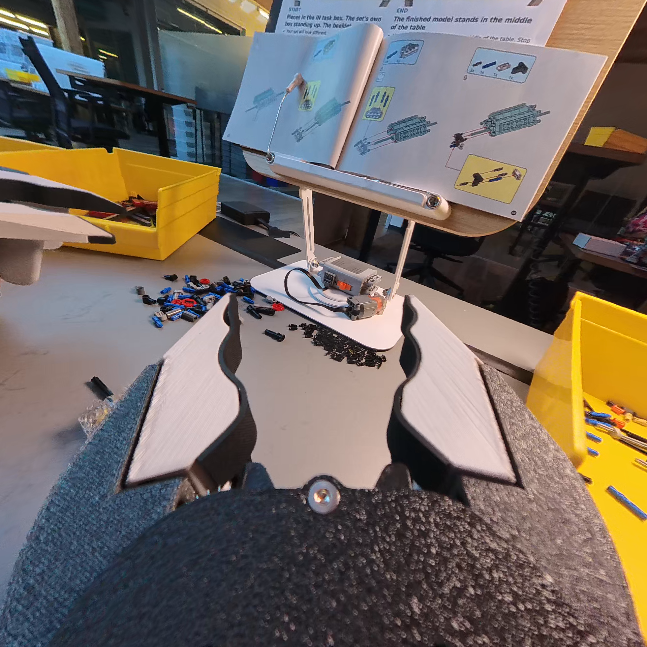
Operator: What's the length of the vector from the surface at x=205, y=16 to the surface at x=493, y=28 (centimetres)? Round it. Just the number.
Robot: 615
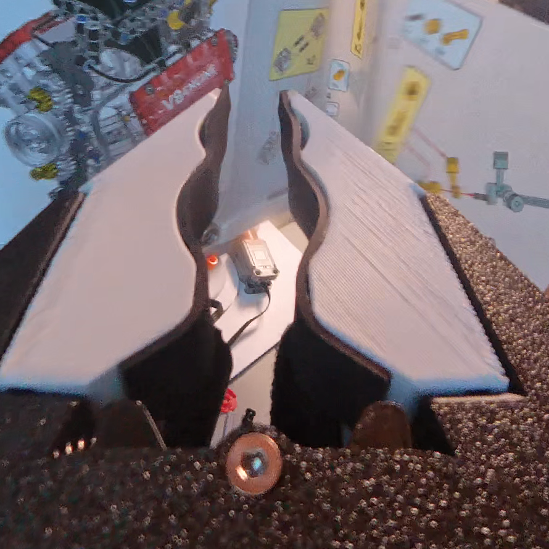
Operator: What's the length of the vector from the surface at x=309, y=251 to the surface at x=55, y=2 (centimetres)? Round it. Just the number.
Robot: 11
